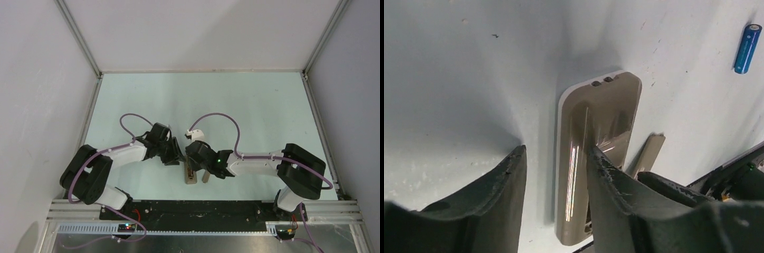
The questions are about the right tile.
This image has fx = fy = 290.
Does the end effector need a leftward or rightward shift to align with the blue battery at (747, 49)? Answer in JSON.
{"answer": "right"}
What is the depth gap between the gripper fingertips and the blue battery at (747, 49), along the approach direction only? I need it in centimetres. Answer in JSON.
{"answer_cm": 10.4}
